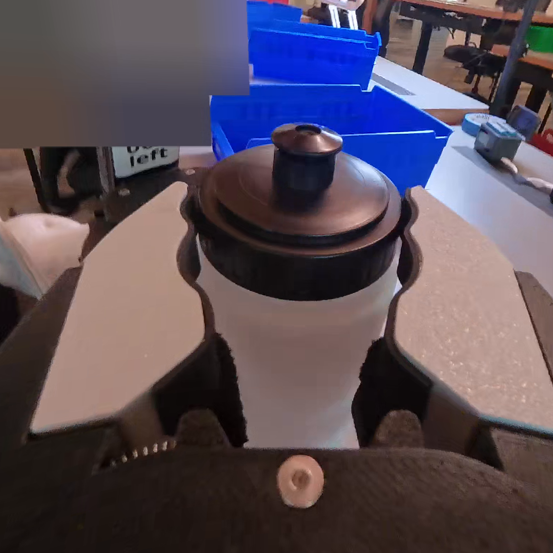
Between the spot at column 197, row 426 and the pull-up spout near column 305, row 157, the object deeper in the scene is the pull-up spout near column 305, row 157.
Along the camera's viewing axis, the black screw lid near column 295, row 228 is 10.7 cm out.
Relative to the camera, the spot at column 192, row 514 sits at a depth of 5.3 cm.
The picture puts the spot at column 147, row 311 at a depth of 8.3 cm.
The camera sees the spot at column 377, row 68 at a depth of 101.8 cm.
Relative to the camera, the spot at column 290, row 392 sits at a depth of 27.2 cm.
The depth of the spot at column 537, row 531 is 5.0 cm.
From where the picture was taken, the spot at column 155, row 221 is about 10.6 cm away.
